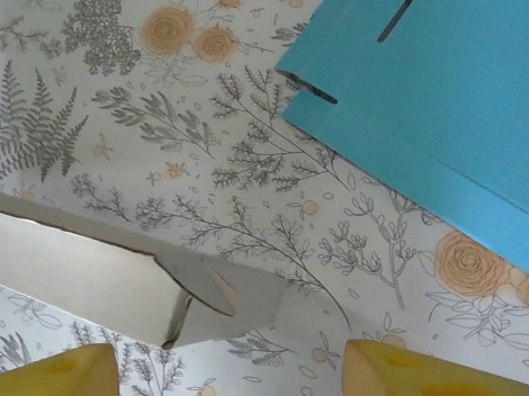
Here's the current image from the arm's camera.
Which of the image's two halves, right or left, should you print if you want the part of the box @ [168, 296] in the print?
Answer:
Left
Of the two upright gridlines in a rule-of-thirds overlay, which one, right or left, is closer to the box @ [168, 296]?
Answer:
Left
